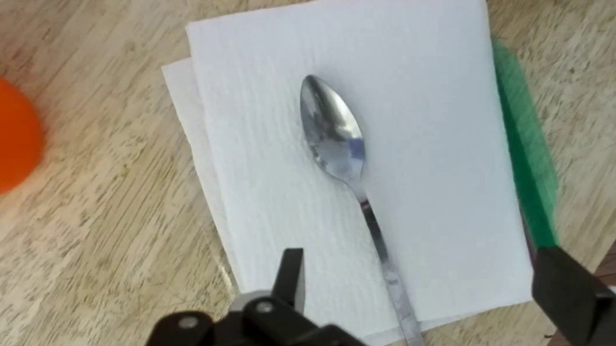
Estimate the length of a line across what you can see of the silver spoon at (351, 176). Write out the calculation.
True span ≈ 12.8 cm
Opposite edges: (306, 77), (413, 310)
Span in the image = sqrt((413 - 306)^2 + (310 - 77)^2) = 256 px
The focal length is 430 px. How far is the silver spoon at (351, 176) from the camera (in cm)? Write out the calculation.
Distance from the camera = focal length * true span / span in the image = 430 * 12.8 / 256 = 21.5 cm
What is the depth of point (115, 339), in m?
0.217
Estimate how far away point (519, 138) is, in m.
0.229
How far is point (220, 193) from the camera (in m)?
0.211
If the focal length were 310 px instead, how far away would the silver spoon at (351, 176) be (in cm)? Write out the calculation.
Distance from the camera = focal length * true span / span in the image = 310 * 12.8 / 256 = 15.5 cm
